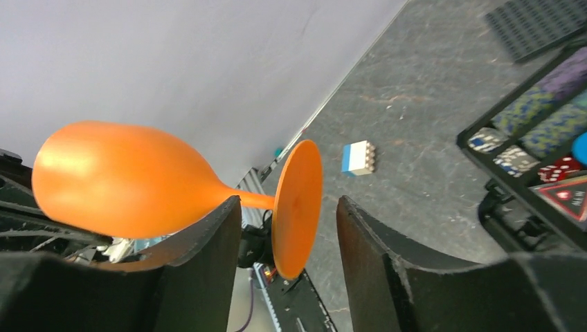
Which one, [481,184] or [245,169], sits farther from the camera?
[245,169]

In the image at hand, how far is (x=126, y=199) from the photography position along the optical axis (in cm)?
17.2

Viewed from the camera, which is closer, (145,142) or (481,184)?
(145,142)

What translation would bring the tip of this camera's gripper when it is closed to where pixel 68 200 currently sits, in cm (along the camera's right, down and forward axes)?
(-13.3, 0.4, 2.8)

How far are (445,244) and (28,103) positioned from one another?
86.3 centimetres

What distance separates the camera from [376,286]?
0.08 meters

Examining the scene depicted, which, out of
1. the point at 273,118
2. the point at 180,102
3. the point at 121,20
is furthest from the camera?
the point at 273,118

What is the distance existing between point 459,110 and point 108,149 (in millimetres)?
566

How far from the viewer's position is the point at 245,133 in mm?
875

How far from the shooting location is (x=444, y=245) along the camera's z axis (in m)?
0.48

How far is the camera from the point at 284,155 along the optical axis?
87.0 cm

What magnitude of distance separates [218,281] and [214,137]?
30.48 inches

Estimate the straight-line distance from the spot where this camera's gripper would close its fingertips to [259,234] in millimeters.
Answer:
512

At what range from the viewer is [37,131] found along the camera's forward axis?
0.67m

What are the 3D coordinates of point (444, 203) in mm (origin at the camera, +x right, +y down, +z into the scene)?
(257, 62, 504)

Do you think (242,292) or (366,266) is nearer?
(366,266)

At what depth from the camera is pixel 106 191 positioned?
171mm

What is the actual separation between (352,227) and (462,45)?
63.7cm

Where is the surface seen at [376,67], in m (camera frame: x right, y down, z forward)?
(0.209, -0.247, 0.740)

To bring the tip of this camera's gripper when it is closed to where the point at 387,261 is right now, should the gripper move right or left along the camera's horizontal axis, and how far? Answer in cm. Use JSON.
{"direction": "right", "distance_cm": 2.5}

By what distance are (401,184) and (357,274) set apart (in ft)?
1.66

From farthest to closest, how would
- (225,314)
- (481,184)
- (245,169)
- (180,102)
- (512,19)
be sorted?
(245,169) > (180,102) > (512,19) > (481,184) > (225,314)

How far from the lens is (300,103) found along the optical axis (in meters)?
0.89

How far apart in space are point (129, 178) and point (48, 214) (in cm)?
6.7

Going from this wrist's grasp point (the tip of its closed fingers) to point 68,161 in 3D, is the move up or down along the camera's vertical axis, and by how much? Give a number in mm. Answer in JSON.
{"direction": "up", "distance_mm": 20}

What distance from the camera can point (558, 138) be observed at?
37.5 cm

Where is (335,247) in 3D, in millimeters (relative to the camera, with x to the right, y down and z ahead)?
(90, 167, 623)
